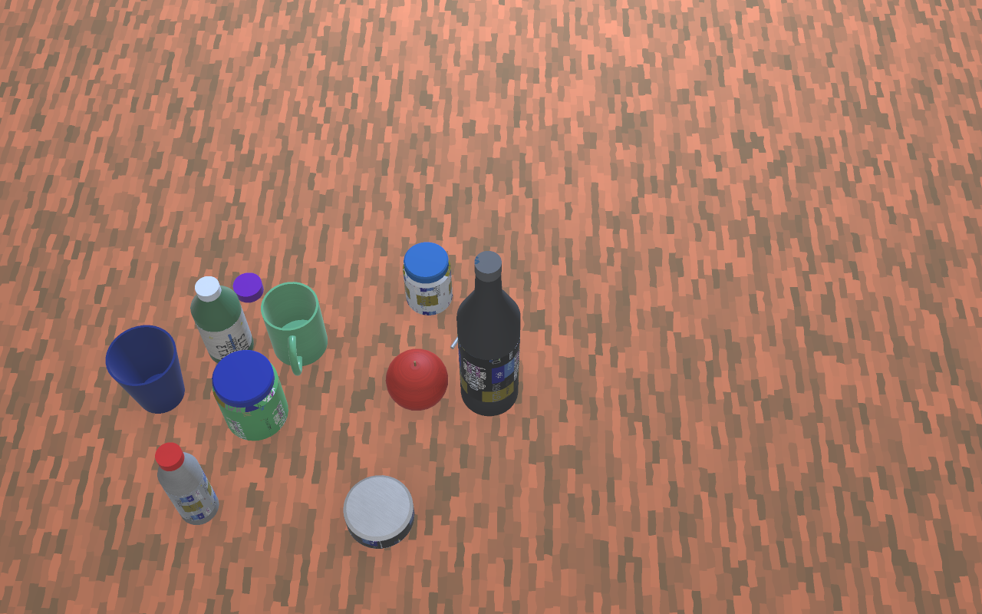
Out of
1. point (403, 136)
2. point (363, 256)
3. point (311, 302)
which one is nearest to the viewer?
point (311, 302)

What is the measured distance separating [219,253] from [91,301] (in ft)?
0.611

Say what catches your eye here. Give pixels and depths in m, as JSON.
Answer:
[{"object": "jar", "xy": [427, 278], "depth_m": 1.468}]

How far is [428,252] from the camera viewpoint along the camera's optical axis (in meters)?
1.488

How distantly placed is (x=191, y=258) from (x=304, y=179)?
206 mm

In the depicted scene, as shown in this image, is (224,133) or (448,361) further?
(224,133)

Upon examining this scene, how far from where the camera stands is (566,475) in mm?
1420

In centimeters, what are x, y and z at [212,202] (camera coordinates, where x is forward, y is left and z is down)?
(165.2, 40.9, -15.4)

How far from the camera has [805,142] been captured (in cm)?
170.7

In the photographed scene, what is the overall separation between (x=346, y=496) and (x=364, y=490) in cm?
2.4

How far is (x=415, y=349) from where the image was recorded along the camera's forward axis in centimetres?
144.5

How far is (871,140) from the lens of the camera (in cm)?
170.9

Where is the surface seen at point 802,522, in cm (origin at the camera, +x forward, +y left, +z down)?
(138.5, -38.4, 26.6)

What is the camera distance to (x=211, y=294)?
139.0 centimetres

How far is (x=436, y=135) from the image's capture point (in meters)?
1.718

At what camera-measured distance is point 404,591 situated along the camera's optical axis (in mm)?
1342

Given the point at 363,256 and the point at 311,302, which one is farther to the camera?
the point at 363,256

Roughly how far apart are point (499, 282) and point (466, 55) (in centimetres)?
67.3
